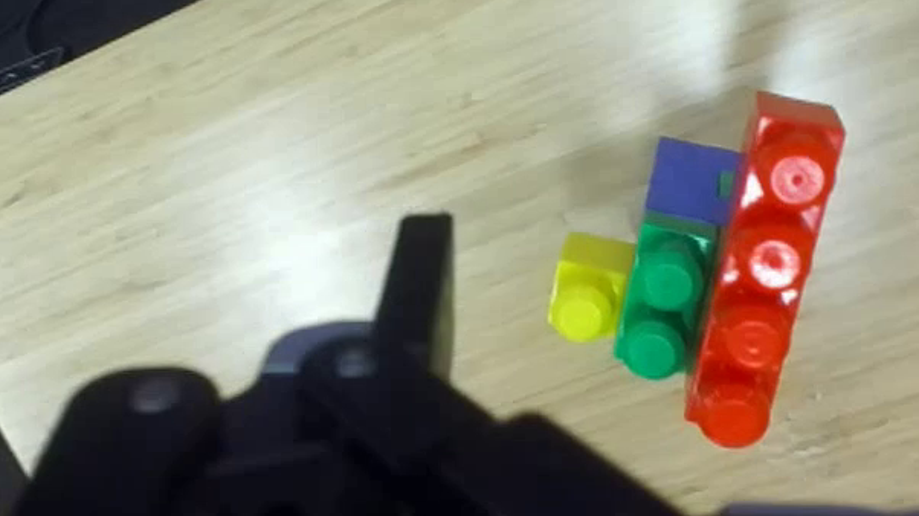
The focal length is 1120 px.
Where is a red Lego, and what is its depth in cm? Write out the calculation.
Pixel: (796, 135)
Endpoints: (718, 442), (804, 102)
Size in pixels = √((804 − 718)² + (442 − 102)²) = 351 px
Actual size ≈ 13.7 cm
Distance from the camera = focal length × actual size ÷ size in pixels = 1120 × 13.7 ÷ 351 = 43.7 cm
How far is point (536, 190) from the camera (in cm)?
59.6
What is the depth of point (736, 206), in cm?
42.1
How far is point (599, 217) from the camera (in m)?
0.60
